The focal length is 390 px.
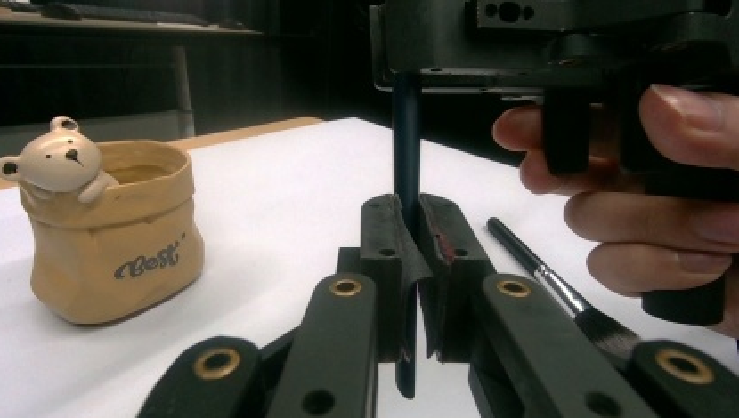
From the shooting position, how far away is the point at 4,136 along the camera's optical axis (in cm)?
129.3

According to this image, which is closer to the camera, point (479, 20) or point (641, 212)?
point (479, 20)

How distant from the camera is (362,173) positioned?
431 millimetres

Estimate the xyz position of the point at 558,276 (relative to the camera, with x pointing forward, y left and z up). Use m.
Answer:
(0.263, -0.129, -0.046)

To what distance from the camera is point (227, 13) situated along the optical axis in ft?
6.406

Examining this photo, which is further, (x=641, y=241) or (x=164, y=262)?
(x=164, y=262)

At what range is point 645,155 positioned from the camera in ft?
0.387

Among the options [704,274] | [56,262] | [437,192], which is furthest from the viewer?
[437,192]

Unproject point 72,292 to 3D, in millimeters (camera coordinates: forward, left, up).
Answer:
(189, 147, -41)

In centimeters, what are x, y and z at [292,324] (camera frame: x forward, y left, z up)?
(21.9, 4.3, -6.6)

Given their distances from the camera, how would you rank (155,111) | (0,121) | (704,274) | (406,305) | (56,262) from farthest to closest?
(155,111)
(0,121)
(56,262)
(704,274)
(406,305)

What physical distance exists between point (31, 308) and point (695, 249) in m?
0.306

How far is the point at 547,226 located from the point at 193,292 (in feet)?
0.983

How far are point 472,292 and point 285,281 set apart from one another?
0.635 feet

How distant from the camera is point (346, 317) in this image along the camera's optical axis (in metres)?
0.063

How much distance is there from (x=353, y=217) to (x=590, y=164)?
0.692 ft

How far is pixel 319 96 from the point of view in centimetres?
148.4

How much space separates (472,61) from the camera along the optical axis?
9.2 centimetres

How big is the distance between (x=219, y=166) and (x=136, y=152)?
0.177 m

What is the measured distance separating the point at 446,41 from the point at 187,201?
18.2 centimetres

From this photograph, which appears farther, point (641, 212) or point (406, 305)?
point (641, 212)

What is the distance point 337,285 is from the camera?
0.236 feet

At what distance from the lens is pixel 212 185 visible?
367 mm
